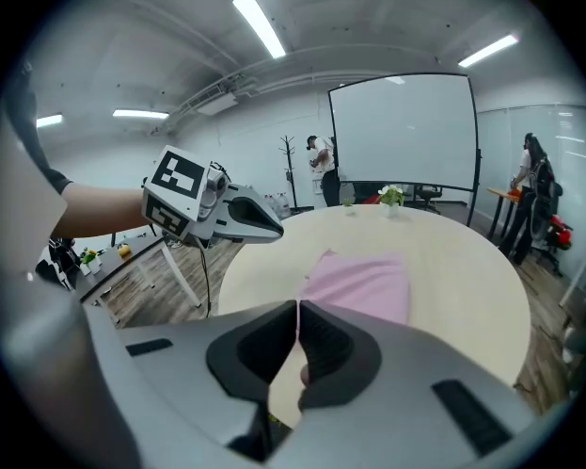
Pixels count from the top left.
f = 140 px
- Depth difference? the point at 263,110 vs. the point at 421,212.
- 6.9 ft
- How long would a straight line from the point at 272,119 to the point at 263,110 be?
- 1.1 ft
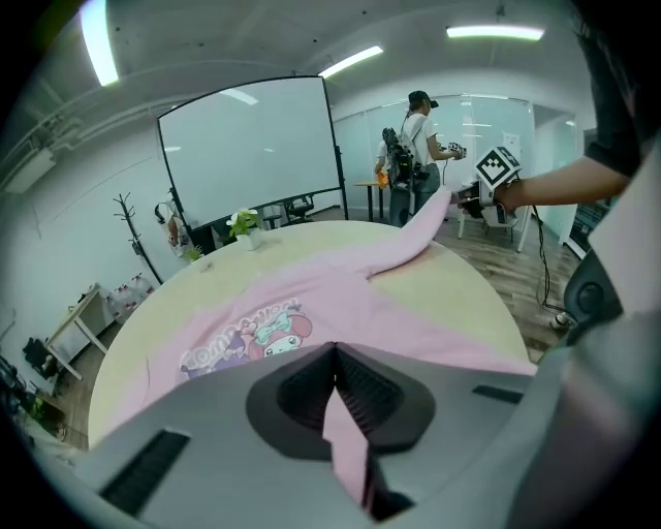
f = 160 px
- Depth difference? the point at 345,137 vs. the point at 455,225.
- 3.4 ft
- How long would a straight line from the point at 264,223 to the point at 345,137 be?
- 11.2 ft
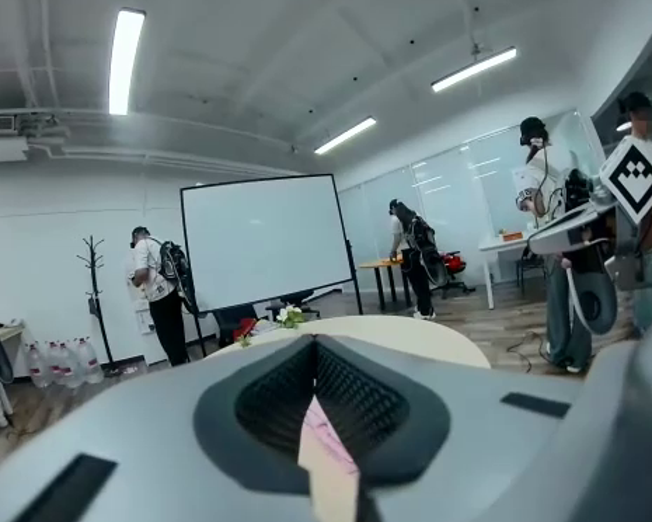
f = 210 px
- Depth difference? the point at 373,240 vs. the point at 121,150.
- 8.6 ft
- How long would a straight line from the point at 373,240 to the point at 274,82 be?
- 11.5 ft
